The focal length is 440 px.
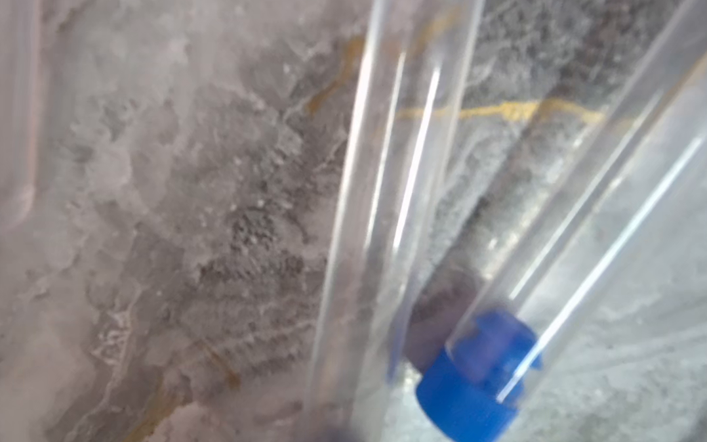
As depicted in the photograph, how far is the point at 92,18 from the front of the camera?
63 mm

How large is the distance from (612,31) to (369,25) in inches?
1.45

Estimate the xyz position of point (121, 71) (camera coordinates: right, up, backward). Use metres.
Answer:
(-0.037, 0.022, -0.066)

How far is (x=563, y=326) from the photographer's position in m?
0.09

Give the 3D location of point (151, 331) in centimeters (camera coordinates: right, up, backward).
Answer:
(-3.9, -2.0, -8.1)

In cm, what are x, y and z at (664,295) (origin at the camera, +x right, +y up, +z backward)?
(5.6, -1.3, -8.9)

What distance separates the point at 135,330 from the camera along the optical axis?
8.0 centimetres

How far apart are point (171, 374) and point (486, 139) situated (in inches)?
2.81

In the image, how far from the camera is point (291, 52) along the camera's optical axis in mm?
68

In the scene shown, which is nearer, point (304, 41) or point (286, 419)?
point (304, 41)

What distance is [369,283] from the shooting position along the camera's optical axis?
0.269 ft

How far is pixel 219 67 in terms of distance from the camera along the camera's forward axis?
0.07 meters

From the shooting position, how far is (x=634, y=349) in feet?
0.30

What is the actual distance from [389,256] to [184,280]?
0.04 metres

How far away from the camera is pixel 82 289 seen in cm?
7.7

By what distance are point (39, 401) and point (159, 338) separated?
0.099ft

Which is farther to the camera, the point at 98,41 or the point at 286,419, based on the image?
the point at 286,419

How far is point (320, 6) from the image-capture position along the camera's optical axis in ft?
0.22

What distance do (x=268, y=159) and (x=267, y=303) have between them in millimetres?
26
